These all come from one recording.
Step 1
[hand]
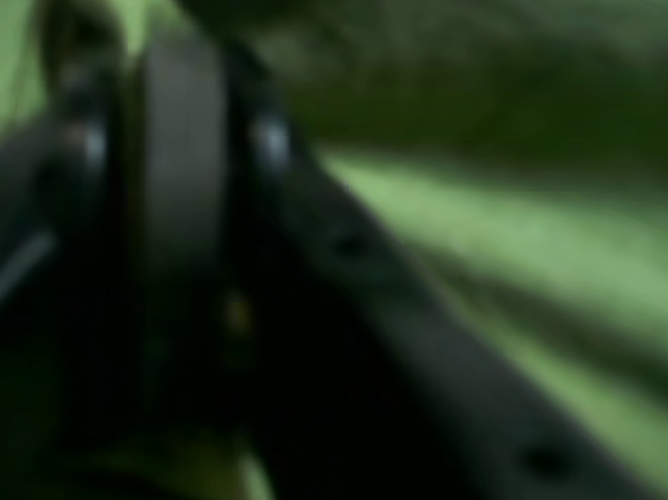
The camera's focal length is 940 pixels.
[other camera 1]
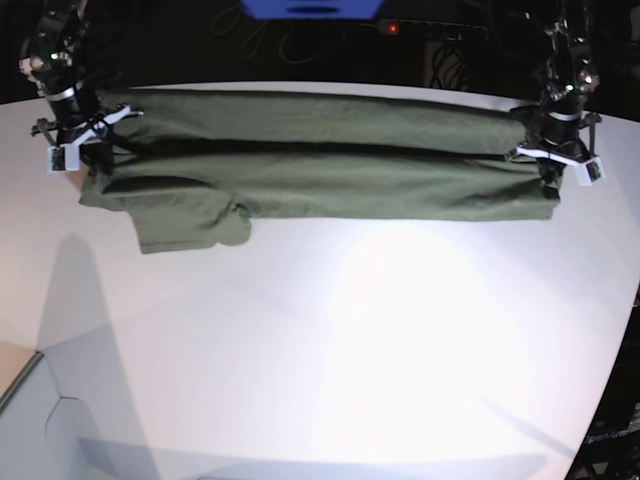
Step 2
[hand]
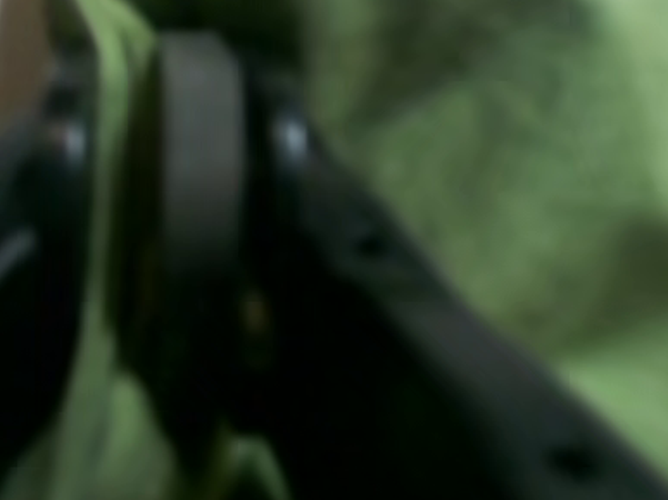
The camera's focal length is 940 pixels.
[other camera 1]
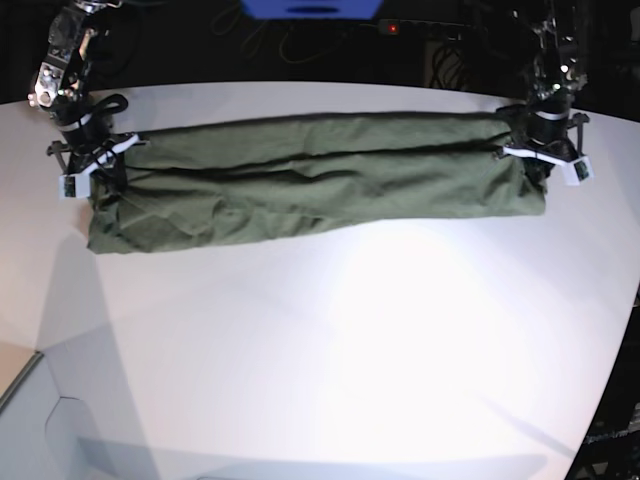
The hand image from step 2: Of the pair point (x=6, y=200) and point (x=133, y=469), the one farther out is point (x=133, y=469).
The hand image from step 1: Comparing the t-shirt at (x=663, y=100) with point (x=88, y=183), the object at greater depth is the t-shirt at (x=663, y=100).
